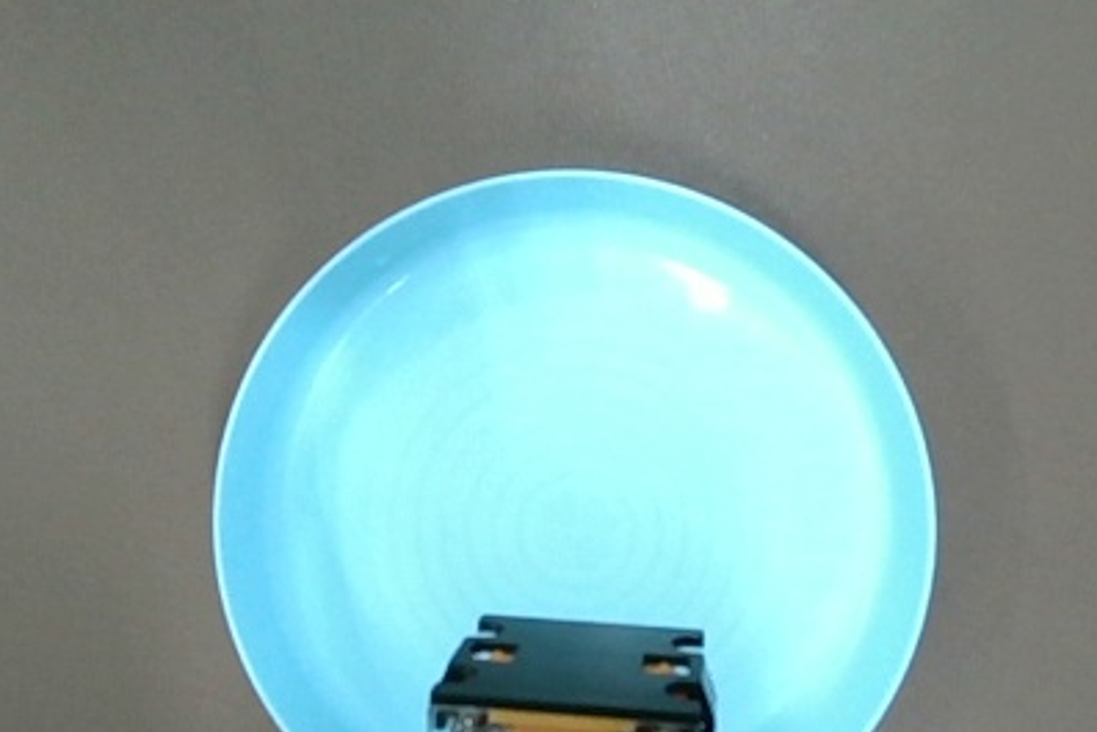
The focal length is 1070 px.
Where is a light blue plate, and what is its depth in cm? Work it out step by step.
Pixel: (570, 396)
Endpoints: (219, 478), (931, 514)
Apparent size = √((931 − 219)² + (514 − 478)²) = 713 px
Actual size ≈ 18.4 cm
Depth = focal length × actual size / apparent size = 1070 × 18.4 / 713 = 27.6 cm
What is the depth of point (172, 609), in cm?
30.1
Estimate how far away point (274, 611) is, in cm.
28.9
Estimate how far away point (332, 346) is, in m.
0.284
